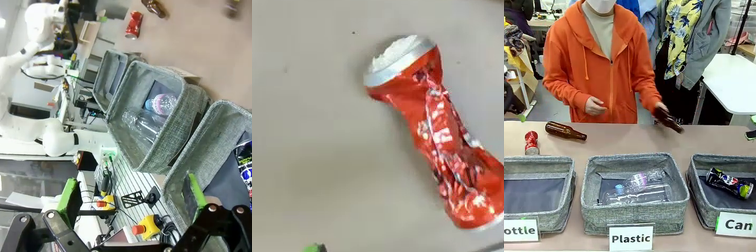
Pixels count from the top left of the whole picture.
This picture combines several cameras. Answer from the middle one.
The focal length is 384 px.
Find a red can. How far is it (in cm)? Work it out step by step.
Pixel: (439, 132)
Endpoints: (387, 47), (501, 220)
Apparent span = sqrt((501 - 387)**2 + (220 - 47)**2) = 207 px
Physical span ~ 13.1 cm
Depth = focal length * physical span / apparent span = 384 * 13.1 / 207 = 24.3 cm
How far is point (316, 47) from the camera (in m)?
0.245
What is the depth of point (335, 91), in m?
0.253
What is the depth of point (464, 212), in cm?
23.7
